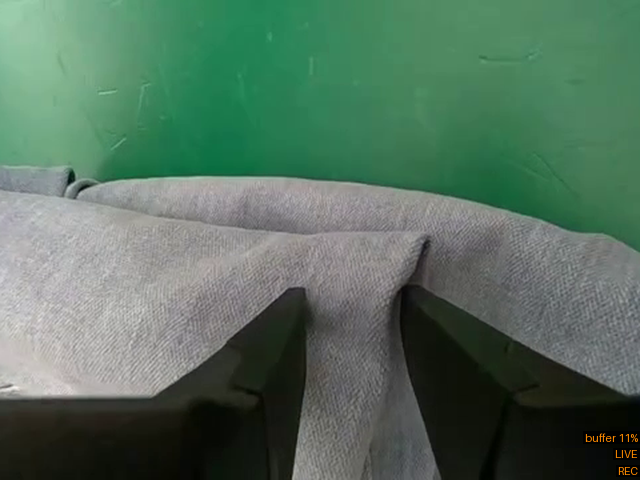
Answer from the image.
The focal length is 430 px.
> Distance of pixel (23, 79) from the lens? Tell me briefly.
Somewhere near 218 mm.
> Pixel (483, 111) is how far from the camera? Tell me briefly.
The camera is 152 mm from pixel (483, 111).
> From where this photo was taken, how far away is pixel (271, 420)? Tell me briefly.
Approximately 63 mm.
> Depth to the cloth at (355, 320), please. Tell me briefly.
Roughly 108 mm from the viewpoint.
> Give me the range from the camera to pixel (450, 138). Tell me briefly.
The depth is 157 mm.
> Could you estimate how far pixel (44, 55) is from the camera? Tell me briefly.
Around 210 mm.
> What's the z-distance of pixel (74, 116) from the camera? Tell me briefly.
Roughly 211 mm from the viewpoint.
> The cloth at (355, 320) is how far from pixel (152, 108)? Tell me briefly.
roughly 146 mm
